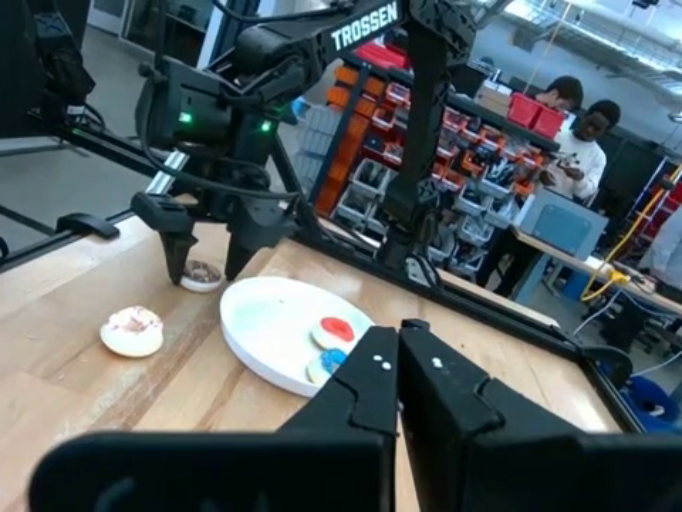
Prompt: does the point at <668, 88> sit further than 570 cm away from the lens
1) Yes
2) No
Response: 2) No

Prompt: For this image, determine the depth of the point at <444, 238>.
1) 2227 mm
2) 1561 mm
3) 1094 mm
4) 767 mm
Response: 1) 2227 mm

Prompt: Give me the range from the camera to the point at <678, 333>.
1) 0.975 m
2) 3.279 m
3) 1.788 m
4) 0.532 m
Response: 2) 3.279 m

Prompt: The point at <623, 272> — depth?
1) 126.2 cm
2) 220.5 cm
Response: 2) 220.5 cm

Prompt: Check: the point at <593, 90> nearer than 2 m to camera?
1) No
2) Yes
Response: 1) No

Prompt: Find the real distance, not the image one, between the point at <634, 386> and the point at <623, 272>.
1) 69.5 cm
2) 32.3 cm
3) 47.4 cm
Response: 1) 69.5 cm

